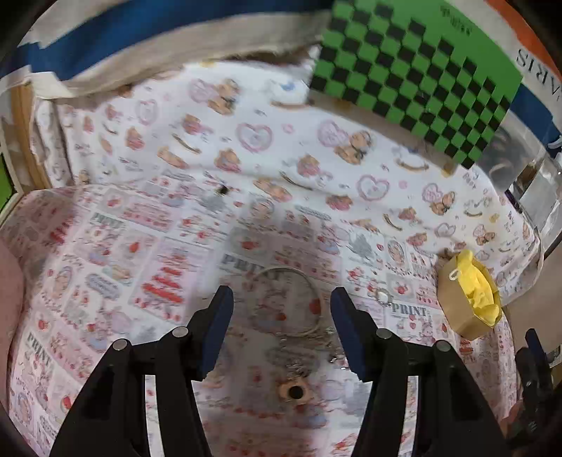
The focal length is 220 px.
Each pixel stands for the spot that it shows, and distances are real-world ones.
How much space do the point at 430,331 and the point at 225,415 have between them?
21.7 centimetres

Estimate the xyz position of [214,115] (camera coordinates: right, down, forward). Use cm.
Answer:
(-6.4, -11.7, 18.0)

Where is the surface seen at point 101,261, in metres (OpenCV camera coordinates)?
(-0.168, 0.025, 0.151)

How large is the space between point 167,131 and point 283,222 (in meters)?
0.17

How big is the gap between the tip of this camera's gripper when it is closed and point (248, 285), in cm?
4.8

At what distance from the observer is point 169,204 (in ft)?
0.69

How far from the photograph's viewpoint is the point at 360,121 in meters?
0.16

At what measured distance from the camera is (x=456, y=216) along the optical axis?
20.6cm

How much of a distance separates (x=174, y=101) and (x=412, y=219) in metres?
0.30

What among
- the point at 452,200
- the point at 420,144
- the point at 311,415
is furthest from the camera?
the point at 452,200

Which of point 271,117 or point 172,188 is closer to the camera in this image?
point 271,117

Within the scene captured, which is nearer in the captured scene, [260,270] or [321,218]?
[260,270]

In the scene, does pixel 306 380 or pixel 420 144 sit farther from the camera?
pixel 420 144

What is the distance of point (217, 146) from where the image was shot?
0.677ft

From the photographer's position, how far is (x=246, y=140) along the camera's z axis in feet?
0.64

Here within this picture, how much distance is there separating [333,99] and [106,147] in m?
0.30

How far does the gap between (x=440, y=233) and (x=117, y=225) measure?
1.281 ft

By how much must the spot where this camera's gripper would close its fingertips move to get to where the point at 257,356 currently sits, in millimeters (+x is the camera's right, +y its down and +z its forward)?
(-16, 52, 6)

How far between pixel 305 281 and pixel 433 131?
174 millimetres

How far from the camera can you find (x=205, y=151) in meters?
0.21

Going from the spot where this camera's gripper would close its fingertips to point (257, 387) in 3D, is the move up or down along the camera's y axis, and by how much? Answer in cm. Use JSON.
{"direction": "down", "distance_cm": 7.0}

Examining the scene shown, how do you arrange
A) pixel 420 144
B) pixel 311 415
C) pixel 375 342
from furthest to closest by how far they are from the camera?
pixel 420 144 → pixel 311 415 → pixel 375 342

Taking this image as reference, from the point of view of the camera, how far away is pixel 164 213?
20.1 cm

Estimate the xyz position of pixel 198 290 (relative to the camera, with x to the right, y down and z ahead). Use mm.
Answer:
(-64, 44, 158)

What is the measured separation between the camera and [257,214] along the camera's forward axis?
22.8cm

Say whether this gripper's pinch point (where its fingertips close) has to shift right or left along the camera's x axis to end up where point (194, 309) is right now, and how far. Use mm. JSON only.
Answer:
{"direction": "left", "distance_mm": 65}

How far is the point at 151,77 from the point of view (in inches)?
5.85
